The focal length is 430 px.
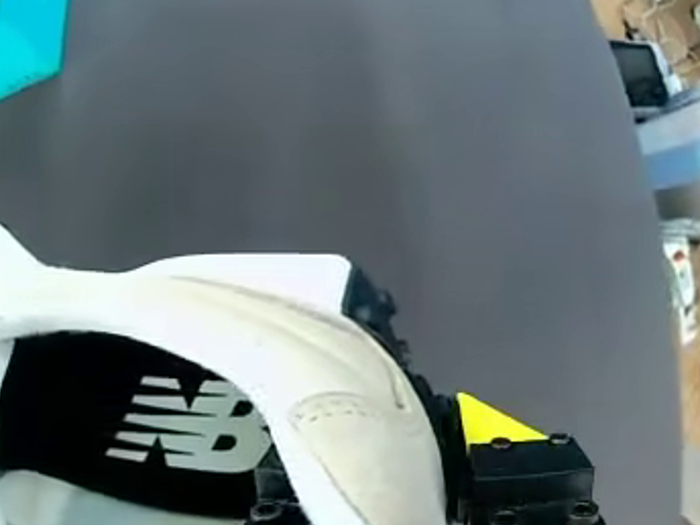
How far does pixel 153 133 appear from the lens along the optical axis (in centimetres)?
37.0

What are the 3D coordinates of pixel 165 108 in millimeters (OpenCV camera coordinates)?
(-183, -142, 371)

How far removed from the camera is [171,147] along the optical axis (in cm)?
37.2

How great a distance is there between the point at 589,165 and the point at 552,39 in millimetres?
158

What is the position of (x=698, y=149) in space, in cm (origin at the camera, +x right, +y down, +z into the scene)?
(60.5, -19.4, 55.3)

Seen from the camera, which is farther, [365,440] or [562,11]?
[562,11]

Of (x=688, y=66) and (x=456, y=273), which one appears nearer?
(x=456, y=273)

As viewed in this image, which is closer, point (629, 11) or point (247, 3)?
point (247, 3)

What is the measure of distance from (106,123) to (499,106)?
1.320ft

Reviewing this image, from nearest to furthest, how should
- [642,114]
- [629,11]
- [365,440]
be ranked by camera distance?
[365,440] → [642,114] → [629,11]

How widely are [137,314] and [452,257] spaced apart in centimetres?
34.0

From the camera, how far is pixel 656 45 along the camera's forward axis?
0.899 m

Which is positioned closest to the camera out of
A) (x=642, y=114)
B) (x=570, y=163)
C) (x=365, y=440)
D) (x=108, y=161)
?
(x=365, y=440)

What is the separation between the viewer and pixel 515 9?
407 millimetres

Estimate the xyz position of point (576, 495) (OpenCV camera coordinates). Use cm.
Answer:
(4.3, 4.9, 6.9)

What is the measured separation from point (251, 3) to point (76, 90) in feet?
0.678

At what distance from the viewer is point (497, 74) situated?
1.325 ft

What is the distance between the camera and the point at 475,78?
401mm

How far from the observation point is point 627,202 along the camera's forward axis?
0.419 metres

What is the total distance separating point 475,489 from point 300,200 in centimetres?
33.3

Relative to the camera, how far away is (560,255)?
41.0 cm

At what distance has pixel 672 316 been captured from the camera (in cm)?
42.7

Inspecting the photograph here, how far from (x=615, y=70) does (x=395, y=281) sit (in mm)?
381
